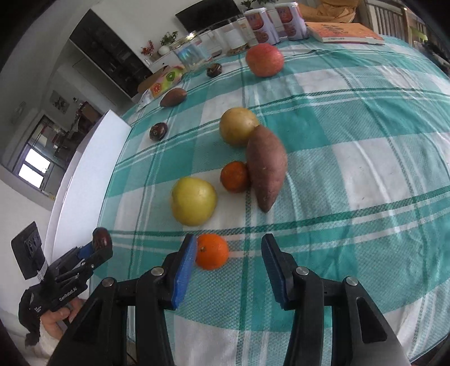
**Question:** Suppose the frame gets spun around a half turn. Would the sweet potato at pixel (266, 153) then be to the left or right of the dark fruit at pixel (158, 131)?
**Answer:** Left.

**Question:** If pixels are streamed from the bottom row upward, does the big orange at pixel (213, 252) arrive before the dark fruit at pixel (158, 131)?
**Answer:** Yes.

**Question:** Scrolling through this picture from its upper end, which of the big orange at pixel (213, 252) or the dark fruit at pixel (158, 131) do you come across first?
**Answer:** The dark fruit.

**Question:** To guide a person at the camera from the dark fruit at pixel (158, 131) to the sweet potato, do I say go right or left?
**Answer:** Right.

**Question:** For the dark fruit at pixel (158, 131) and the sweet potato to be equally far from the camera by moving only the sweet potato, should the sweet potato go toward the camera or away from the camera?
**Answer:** Away from the camera.

